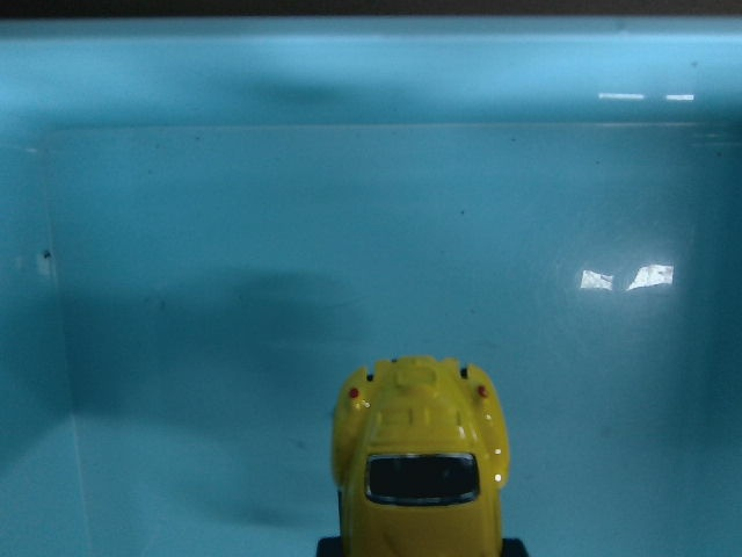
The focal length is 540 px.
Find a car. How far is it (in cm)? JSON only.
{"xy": [421, 449], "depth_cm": 11.7}
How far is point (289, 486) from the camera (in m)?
0.224
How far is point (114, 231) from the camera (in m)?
0.204
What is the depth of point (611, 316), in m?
0.214
